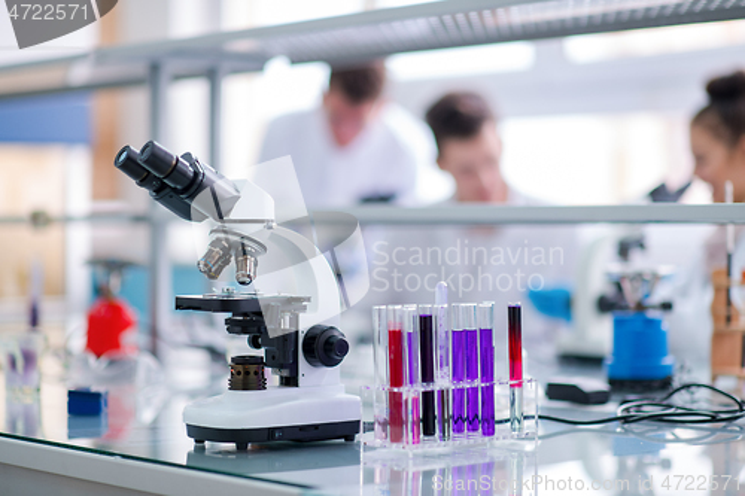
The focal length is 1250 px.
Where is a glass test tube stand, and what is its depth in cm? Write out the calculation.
Position in the image: (452, 438)
Edge pixels: (364, 419), (535, 416)
Span in pixels = sqrt((535 - 364)^2 + (419 - 416)^2) = 171 px
True span: about 18.6 cm
Distance from the camera = focal length * true span / span in pixels = 1250 * 18.6 / 171 = 136.0 cm
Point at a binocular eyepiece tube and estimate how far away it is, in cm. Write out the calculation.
Position in the image: (179, 182)
Edge pixels: (116, 154), (231, 207)
Span in pixels = sqrt((231 - 116)^2 + (207 - 154)^2) = 127 px
True span: about 13.9 cm
Distance from the camera = focal length * true span / span in pixels = 1250 * 13.9 / 127 = 136.8 cm
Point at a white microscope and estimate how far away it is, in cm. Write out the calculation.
Position in the image: (258, 312)
Edge pixels: (189, 154), (315, 440)
Span in pixels = sqrt((315 - 189)^2 + (440 - 154)^2) = 313 px
True span: about 35.1 cm
Distance from the camera = focal length * true span / span in pixels = 1250 * 35.1 / 313 = 140.2 cm
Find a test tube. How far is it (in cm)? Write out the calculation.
Position in the image: (443, 370)
Edge pixels: (441, 304), (444, 440)
Span in pixels = sqrt((444 - 441)^2 + (440 - 304)^2) = 136 px
True span: about 14.9 cm
Distance from the camera = focal length * true span / span in pixels = 1250 * 14.9 / 136 = 136.9 cm
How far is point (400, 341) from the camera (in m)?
1.344
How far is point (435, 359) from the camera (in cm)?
136.2
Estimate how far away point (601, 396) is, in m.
1.650
